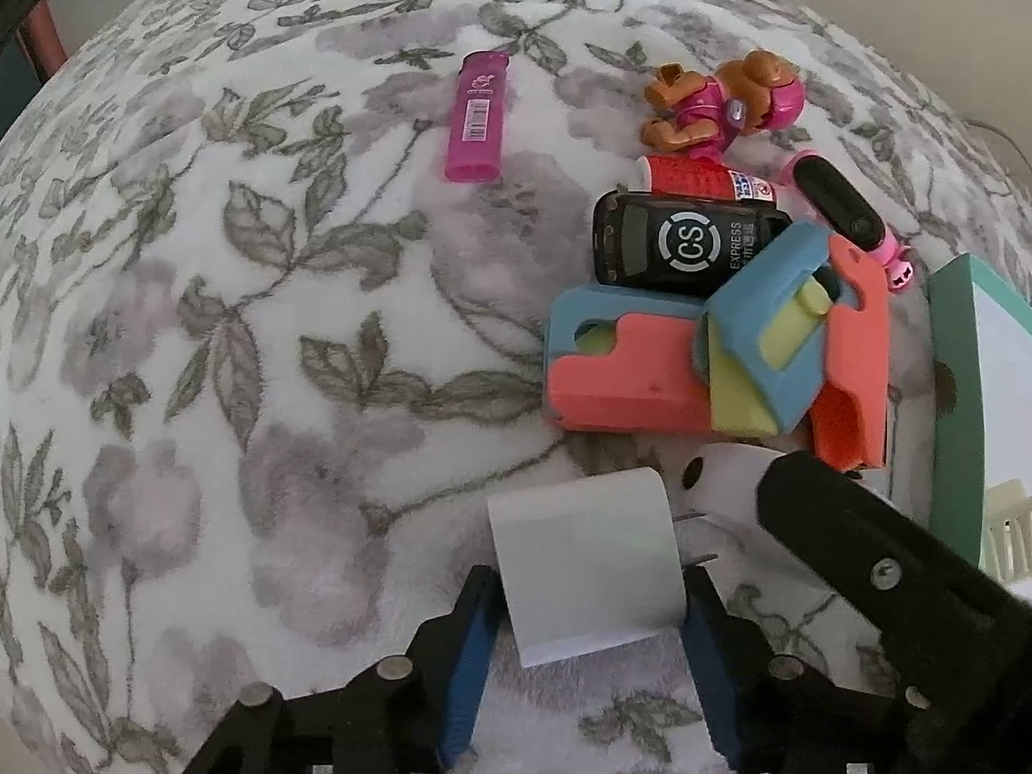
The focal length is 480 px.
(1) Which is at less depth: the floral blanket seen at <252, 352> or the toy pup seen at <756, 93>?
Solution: For the floral blanket versus the toy pup seen at <756, 93>, closer to the camera is the floral blanket.
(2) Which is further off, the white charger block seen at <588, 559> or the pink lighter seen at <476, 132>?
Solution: For the white charger block seen at <588, 559> versus the pink lighter seen at <476, 132>, the deeper object is the pink lighter.
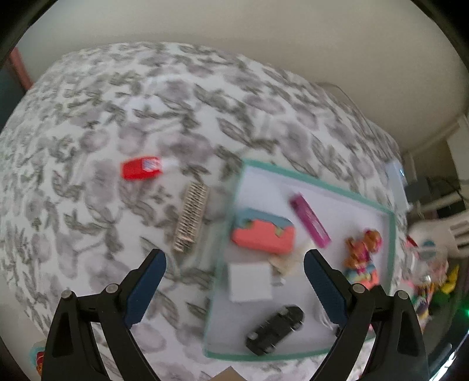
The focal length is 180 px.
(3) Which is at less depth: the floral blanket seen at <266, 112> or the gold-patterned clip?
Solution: For the floral blanket versus the gold-patterned clip, closer to the camera is the gold-patterned clip.
